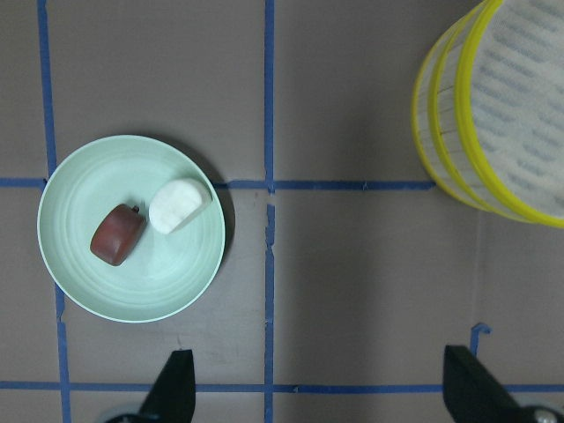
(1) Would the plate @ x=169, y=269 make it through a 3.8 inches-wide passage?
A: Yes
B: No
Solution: B: No
